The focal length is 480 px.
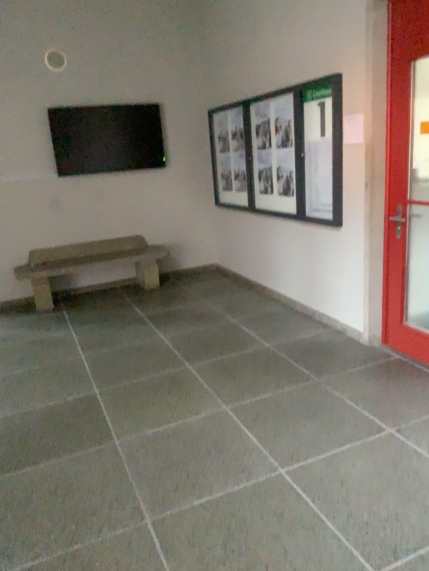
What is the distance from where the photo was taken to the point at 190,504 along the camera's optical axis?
86.1 inches

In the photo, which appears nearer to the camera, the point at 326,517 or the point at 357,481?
the point at 326,517

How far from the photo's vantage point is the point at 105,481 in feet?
7.82

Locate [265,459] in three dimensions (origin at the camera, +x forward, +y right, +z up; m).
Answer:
(2.45, 0.27, -0.93)

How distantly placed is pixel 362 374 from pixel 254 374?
73 centimetres

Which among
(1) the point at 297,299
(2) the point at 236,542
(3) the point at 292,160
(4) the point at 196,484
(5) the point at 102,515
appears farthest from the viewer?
(1) the point at 297,299

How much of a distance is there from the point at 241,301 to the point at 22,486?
294 centimetres

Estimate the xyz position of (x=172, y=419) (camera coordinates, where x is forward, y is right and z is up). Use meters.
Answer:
(2.90, -0.25, -0.86)

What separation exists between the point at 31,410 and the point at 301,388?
1.79 meters

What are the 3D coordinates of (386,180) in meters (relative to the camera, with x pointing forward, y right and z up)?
(3.29, 1.20, 0.68)

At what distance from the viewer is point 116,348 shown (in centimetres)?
404

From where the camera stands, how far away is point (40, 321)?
4.86m

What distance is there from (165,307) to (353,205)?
7.33ft

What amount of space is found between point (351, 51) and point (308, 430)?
2558 mm

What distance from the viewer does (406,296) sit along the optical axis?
133 inches

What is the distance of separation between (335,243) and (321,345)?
849 mm

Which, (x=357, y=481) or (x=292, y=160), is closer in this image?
(x=357, y=481)

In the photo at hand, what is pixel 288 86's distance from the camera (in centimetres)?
408

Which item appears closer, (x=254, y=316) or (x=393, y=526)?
(x=393, y=526)

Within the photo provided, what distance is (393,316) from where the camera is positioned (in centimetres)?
350

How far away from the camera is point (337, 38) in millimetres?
3416

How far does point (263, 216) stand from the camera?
4.88 metres

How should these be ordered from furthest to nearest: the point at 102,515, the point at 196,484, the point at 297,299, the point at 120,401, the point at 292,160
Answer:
the point at 297,299
the point at 292,160
the point at 120,401
the point at 196,484
the point at 102,515
